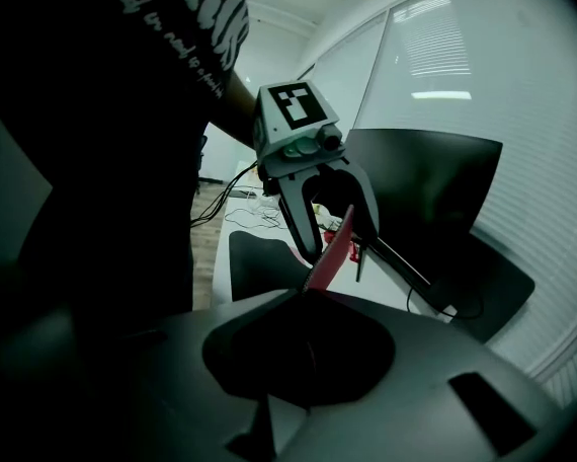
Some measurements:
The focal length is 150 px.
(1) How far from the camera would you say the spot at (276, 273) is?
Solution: 377 mm
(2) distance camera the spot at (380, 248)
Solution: 560 mm
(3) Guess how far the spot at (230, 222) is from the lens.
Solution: 532 mm
